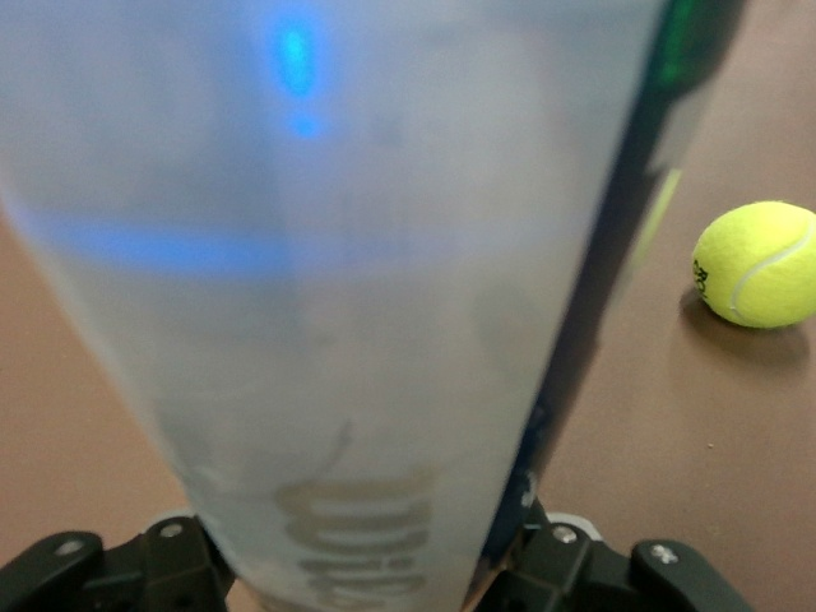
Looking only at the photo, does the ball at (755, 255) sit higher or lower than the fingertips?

Higher

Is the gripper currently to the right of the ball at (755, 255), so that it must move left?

Nope

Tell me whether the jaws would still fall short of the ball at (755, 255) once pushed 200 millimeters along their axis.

Nope

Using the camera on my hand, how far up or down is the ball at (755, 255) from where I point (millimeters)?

83 up

